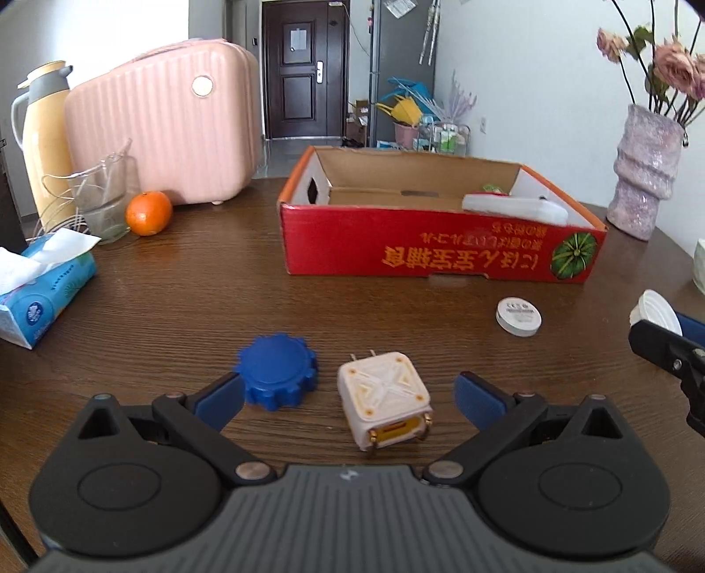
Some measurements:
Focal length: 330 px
- Not the pixel distance, the real one: how far is the blue gear-shaped cap @ (278, 370) from the brown table @ (176, 300)? Tell me briefly.
- Close to 142 mm.
- Not the pixel distance, the real one: how far is the pink suitcase @ (168, 124) from the small white round tin @ (519, 316)? Tell me briefly.
- Close to 461 mm.
- Not the pixel distance, the real one: how far is the spot at (277, 115) from the white plug adapter @ (382, 397)? Tell me briefly.
- Close to 4789 mm.
- Not the pixel distance, the real one: how far is the spot at (376, 297) from the spot at (510, 94)? Tell me briefly.
- Close to 1516 mm.
- Not the pixel distance, the real one: how far is the spot at (391, 51) from the spot at (488, 284)? Tell me briefly.
- Close to 2854 mm.
- Not the pixel distance, the real one: how far is the spot at (377, 117) from the spot at (442, 319)? Tell me briefly.
- Close to 2856 mm.
- So is the small white round tin @ (519, 316) further from the camera than 300 mm, would you say?
- No
